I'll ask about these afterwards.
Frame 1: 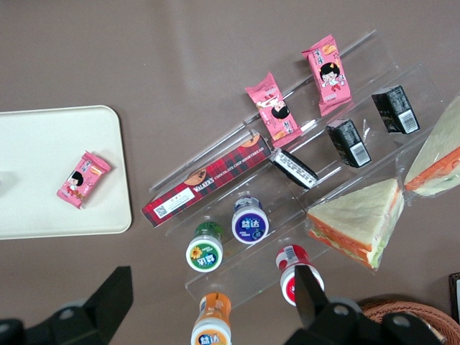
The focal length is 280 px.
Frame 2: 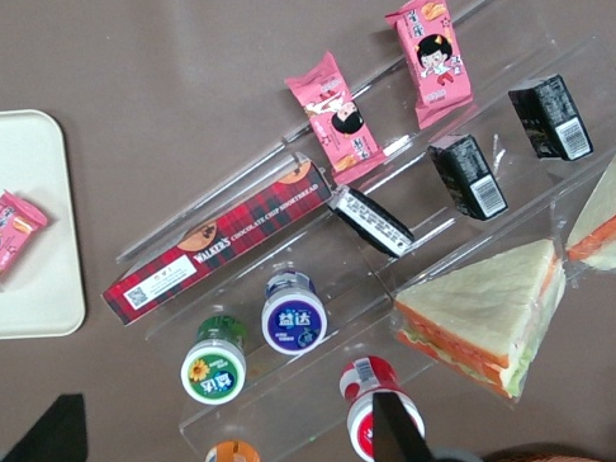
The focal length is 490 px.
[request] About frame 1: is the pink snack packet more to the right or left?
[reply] Right.
